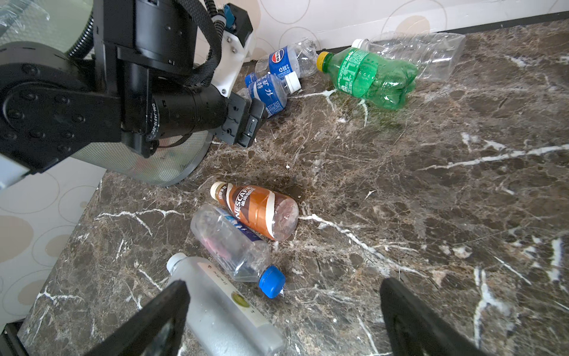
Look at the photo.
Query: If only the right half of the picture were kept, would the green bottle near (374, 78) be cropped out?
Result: no
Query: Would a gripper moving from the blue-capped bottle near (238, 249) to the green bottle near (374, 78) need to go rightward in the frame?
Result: yes
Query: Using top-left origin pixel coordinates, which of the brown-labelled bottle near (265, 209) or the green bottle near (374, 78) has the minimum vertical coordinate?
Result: the green bottle
